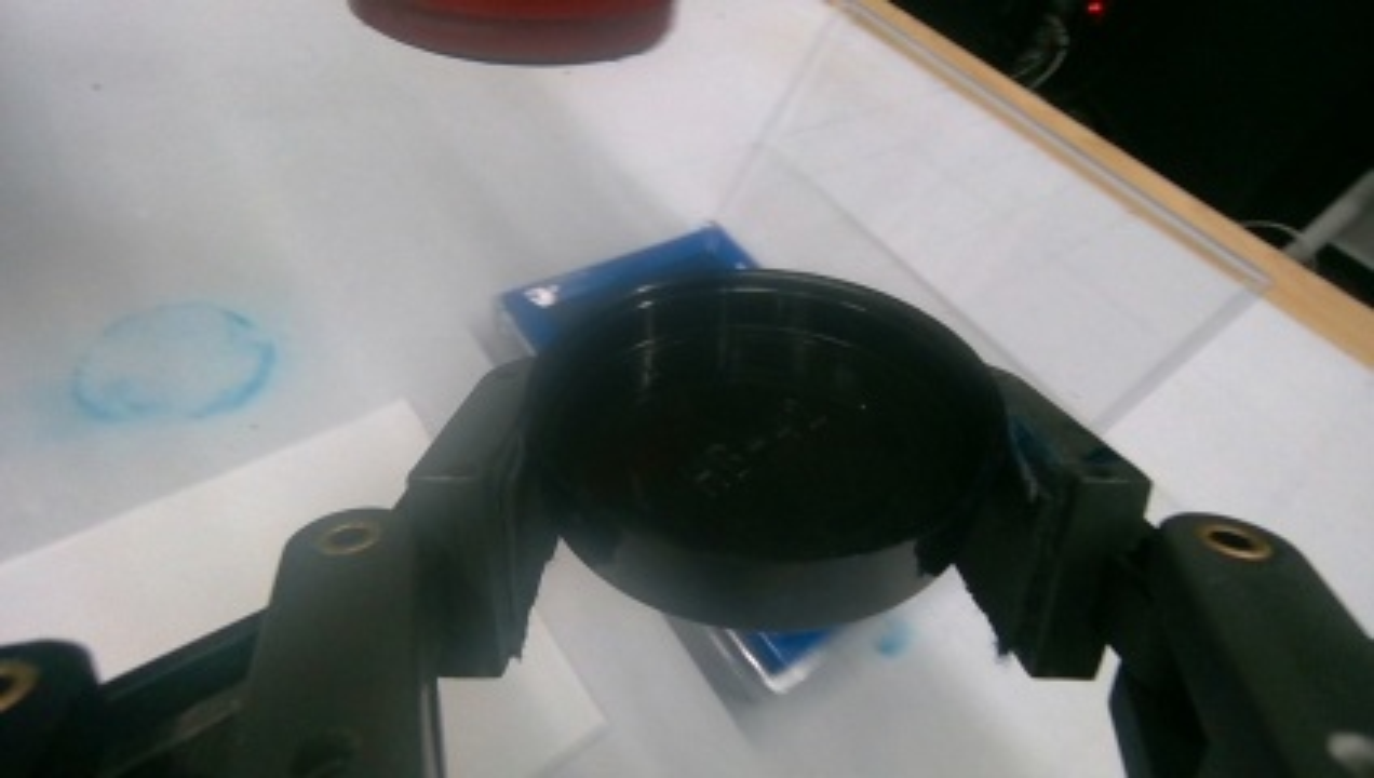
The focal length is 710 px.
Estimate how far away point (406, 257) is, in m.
0.238
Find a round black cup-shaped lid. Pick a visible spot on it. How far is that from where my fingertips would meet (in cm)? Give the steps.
Where the fingertips would meet: at (741, 429), depth ≈ 11.2 cm
Round black cup-shaped lid: at (766, 432), depth ≈ 11.0 cm
Forward = object depth - fingertip depth = 11.0 - 11.2 = -0.2 cm
Right of the fingertips ≈ 0.4 cm
Down from the fingertips ≈ 0.0 cm
Total distance = √(forward² + right² + down²) = √((-0.2)² + 0.4² + 0.0²) = 0.4 cm
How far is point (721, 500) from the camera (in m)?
0.095
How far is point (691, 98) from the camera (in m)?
0.337
